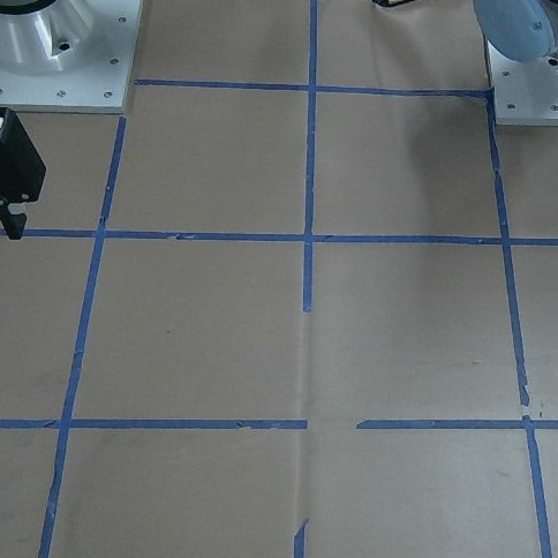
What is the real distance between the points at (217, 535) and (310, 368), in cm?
20.1
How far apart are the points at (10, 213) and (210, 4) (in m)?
0.72
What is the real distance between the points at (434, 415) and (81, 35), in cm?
68.8
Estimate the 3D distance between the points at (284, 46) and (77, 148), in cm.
31.7
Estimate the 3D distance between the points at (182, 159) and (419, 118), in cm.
31.6
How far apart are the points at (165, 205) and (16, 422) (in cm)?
30.9
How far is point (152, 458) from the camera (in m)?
0.83
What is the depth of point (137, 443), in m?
0.83
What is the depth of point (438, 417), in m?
0.86
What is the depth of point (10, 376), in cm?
86.4
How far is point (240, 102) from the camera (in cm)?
107.5
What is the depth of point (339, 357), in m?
0.90
